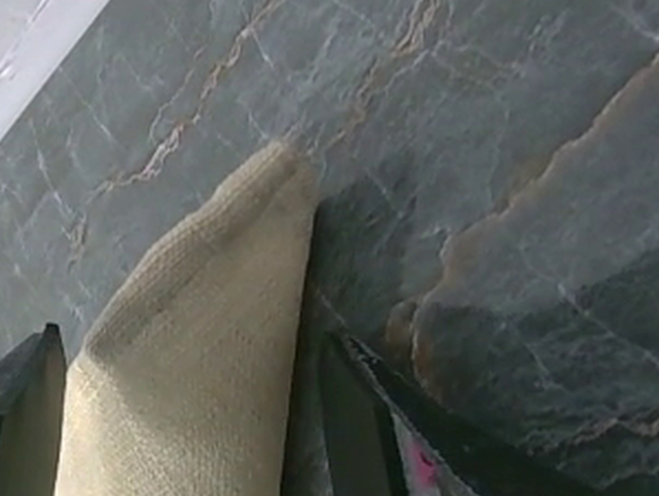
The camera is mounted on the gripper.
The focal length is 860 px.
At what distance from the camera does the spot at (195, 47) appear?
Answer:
180 mm
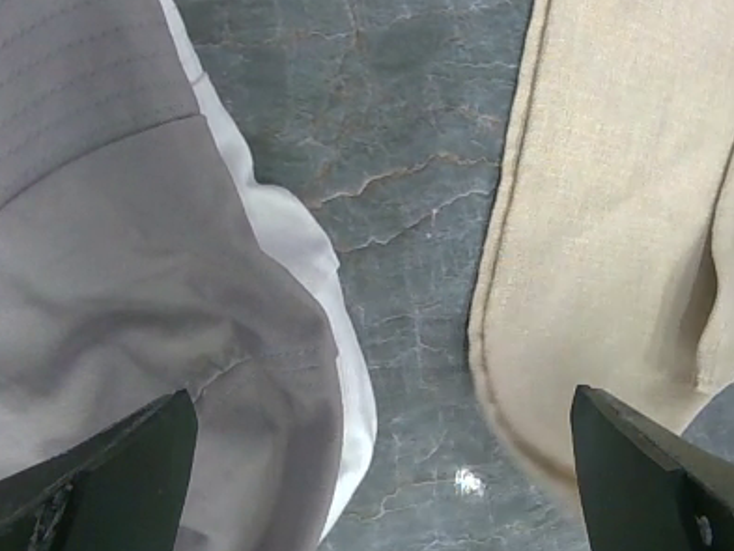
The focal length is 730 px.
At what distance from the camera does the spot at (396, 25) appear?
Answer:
271 mm
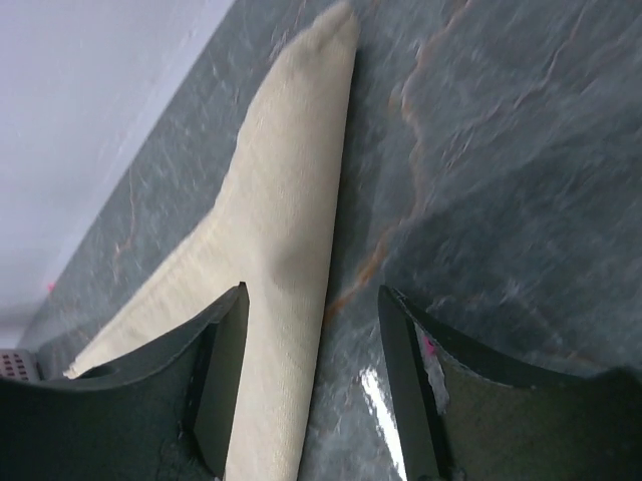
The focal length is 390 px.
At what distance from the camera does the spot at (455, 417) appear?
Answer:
70 mm
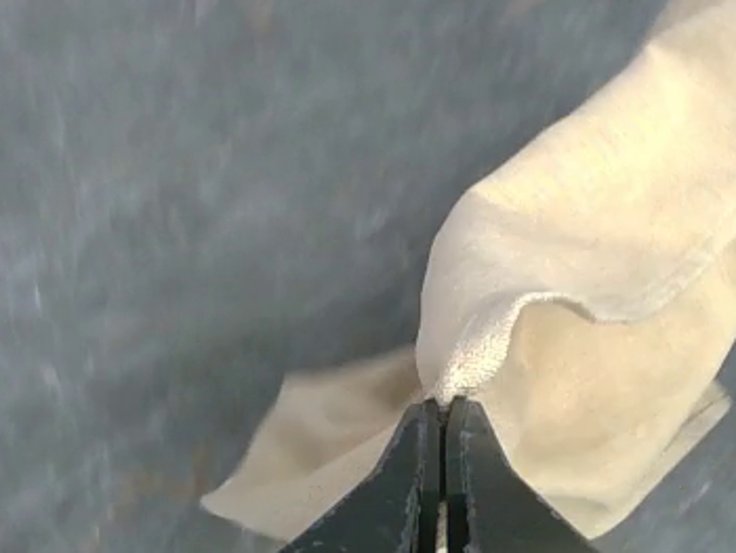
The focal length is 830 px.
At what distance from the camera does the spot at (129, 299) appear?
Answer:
413 mm
